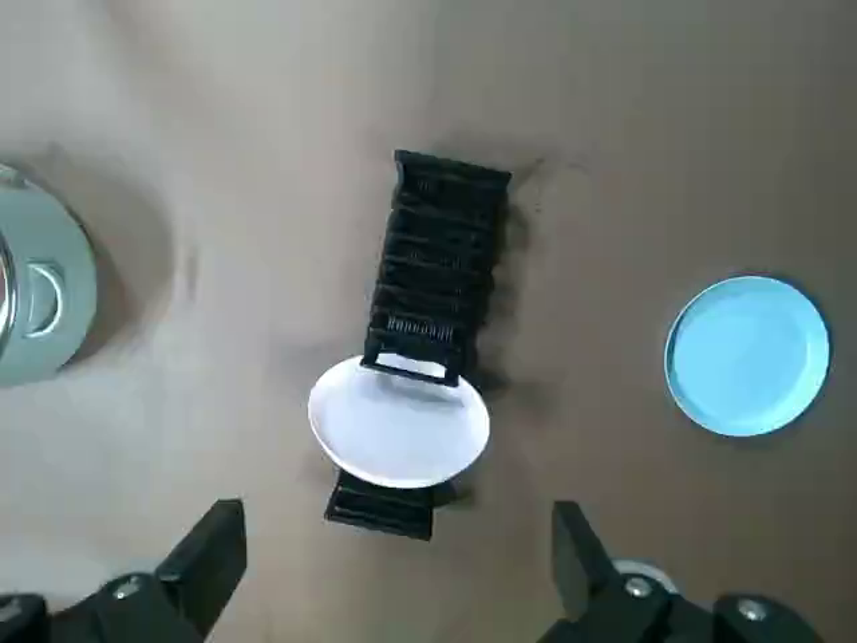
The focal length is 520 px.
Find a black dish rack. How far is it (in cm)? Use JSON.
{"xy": [442, 247], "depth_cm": 56.8}
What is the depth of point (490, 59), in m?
0.574
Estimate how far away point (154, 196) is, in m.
0.602
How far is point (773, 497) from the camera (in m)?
0.617
